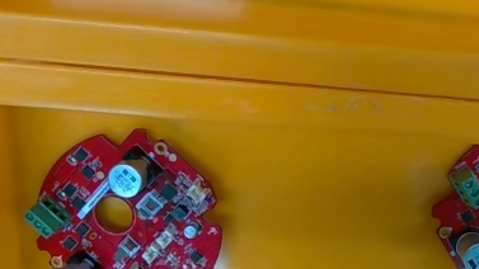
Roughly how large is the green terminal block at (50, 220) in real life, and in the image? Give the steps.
True span ≈ 1.6 cm
Opposite edges: (36, 205), (59, 230)
Apparent span = √((59 − 36)² + (230 − 205)²) = 34 px
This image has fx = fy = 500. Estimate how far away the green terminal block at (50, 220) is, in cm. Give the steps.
Distance = focal length × true span ÷ apparent span = 500 × 1.6 ÷ 34 = 23.5 cm
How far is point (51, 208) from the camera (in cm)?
23.8
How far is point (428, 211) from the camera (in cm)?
25.4
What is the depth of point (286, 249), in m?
0.258
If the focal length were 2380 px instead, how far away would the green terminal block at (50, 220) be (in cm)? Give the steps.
Distance = focal length × true span ÷ apparent span = 2380 × 1.6 ÷ 34 = 112.0 cm
